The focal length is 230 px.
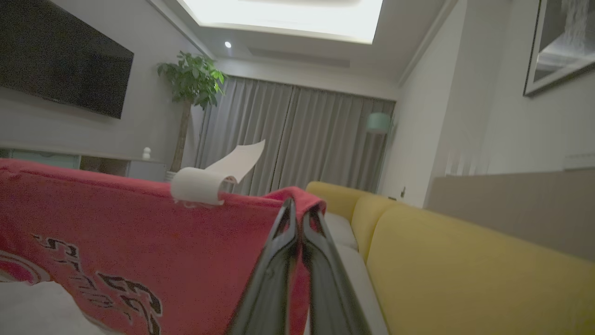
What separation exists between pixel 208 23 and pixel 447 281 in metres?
3.663

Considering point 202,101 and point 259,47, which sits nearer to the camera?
point 202,101

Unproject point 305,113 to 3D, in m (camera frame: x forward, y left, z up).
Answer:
(3.490, -0.116, 1.102)

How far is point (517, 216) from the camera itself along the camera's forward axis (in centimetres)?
70.0

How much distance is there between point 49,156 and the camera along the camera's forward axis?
1.555 meters

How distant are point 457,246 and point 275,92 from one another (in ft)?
11.521

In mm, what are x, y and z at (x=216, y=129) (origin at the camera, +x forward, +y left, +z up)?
(3723, 1325, 929)

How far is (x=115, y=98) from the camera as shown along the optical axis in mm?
2199

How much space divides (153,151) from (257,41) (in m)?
2.008

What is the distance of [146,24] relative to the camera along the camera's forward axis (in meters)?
2.426

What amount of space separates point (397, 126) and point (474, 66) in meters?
1.395

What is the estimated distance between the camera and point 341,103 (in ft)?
11.178

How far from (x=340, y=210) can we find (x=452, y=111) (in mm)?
1443

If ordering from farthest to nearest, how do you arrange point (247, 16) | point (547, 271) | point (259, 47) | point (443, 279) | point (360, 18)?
point (259, 47)
point (247, 16)
point (360, 18)
point (443, 279)
point (547, 271)

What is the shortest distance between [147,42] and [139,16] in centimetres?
25.1

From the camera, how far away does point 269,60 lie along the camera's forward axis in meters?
3.531

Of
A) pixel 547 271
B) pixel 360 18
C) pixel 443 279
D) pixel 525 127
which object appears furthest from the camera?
pixel 360 18

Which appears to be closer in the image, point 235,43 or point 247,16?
point 247,16

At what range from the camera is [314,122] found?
346.7cm

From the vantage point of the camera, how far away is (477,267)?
1.402 feet

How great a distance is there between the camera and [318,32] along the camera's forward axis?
2600 mm

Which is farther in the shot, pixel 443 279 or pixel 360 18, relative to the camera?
pixel 360 18

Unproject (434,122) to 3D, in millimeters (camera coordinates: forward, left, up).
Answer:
(1598, -960, 451)
